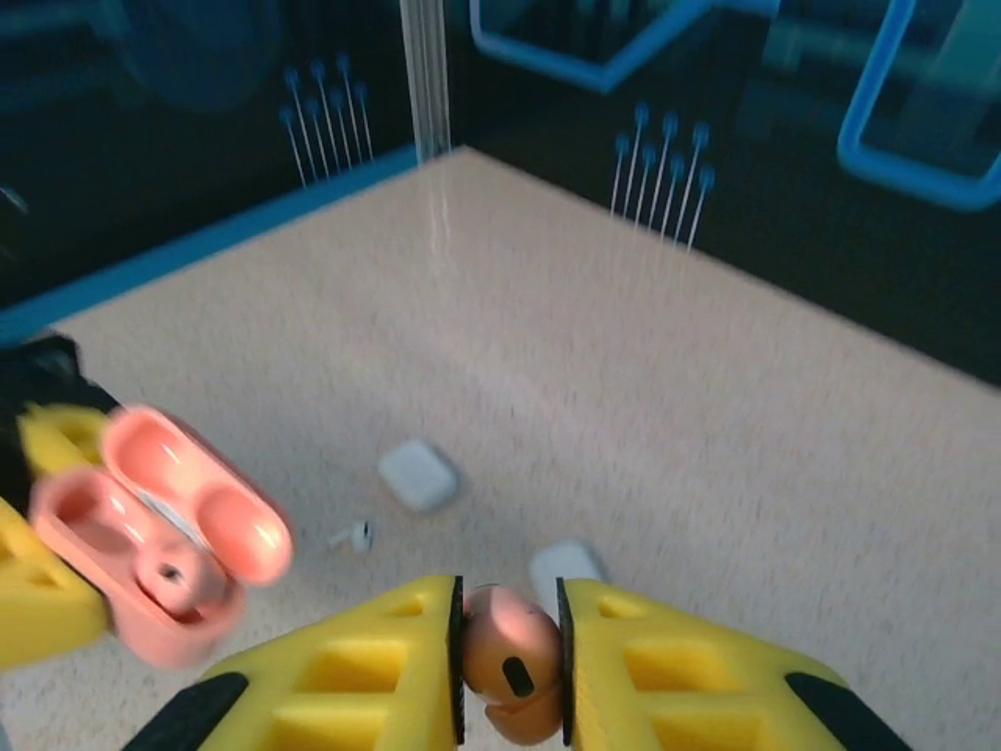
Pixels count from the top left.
How wide must the gripper open to fit around the pink case at (91, 517) (m)? Round it.

That'd be about 0.06 metres.

Along the viewing direction, how far away is the pink case at (91, 517) (m)? Round it.

Maybe 0.16 metres.

Kindly provide the distance between the white earbud at (360, 532) and the pink case at (91, 517). I need it in m. Round it.

0.28 metres or so.

